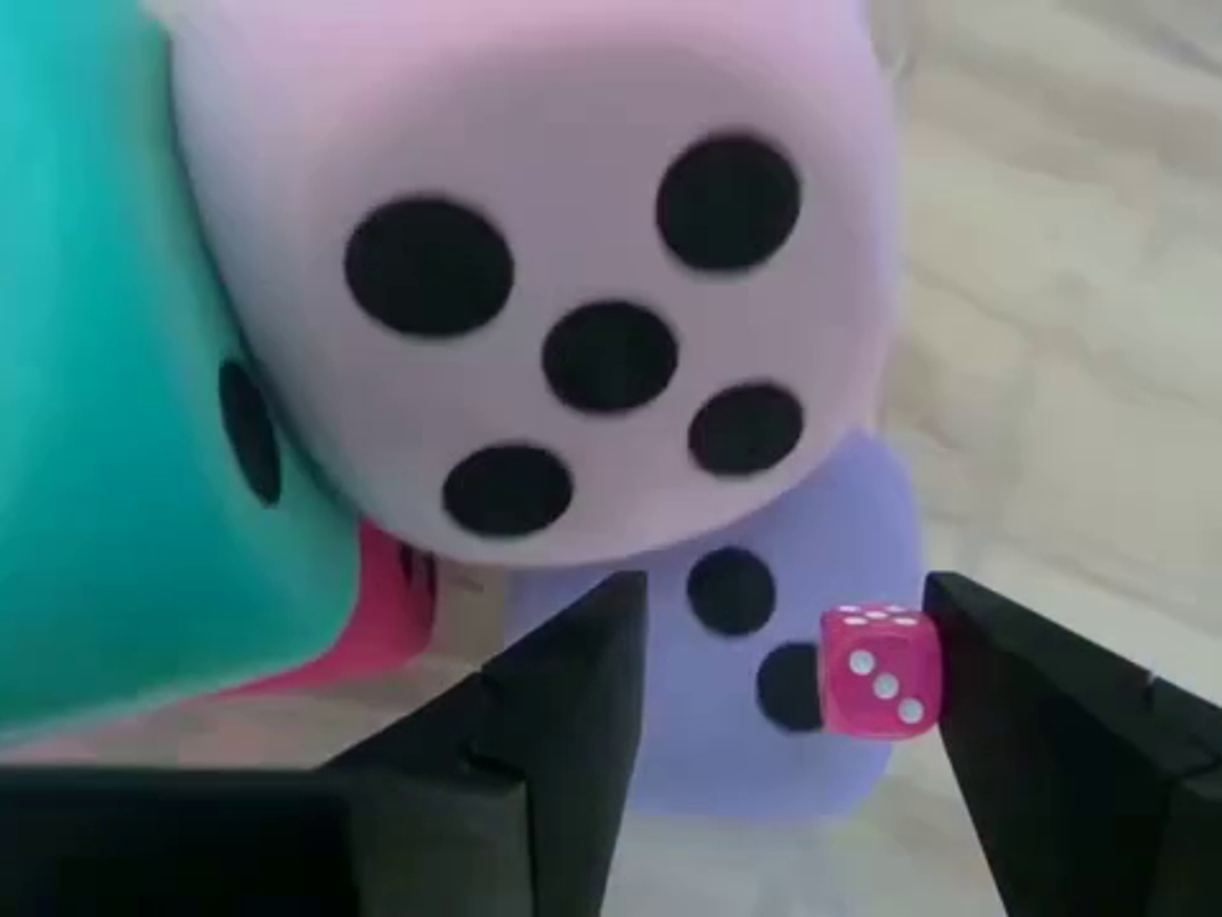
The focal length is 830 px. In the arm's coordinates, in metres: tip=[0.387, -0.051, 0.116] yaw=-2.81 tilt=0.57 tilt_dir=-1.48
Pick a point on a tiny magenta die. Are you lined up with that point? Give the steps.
Tiny magenta die: at (879, 668)
Going straight down, the gripper lands at: (729, 606)
Error right in the picture ≈ 0.007 m
Error up in the picture ≈ -0.008 m
Picture right, in the arm's axes = (cos(yaw), sin(yaw)) = (cos(-2.81), sin(-2.81)) = (-0.946, -0.326)
Picture up, in the arm's axes = (-sin(yaw), cos(yaw)) = (0.326, -0.946)
Move = error right × picture right + error up × picture up = 0.007 × (-0.946, -0.326) + (-0.008) × (0.326, -0.946) = (-0.009, 0.005) m
New position = tip + move = (0.387, -0.051) + (-0.009, 0.005) = (0.378, -0.046) m
Length of the move = √((-0.009)² + 0.005²) = 0.010 m
Lined up (within 0.02 m)? 0.010 < 0.02, so yes
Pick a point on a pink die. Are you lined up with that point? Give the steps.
Pink die: at (558, 284)
Going straight down, the gripper lands at: (729, 606)
Error right in the picture ≈ -0.031 m
Error up in the picture ≈ 0.034 m
Picture right, in the arm's axes = (cos(yaw), sin(yaw)) = (cos(-2.81), sin(-2.81)) = (-0.946, -0.326)
Picture up, in the arm's axes = (-sin(yaw), cos(yaw)) = (0.326, -0.946)
Move = error right × picture right + error up × picture up = -0.031 × (-0.946, -0.326) + 0.034 × (0.326, -0.946) = (0.040, -0.022) m
New position = tip + move = (0.387, -0.051) + (0.040, -0.022) = (0.427, -0.073) m
Length of the move = √(0.040² + (-0.022)²) = 0.046 m
Lined up (within 0.02 m)? 0.046 ≥ 0.02, so no
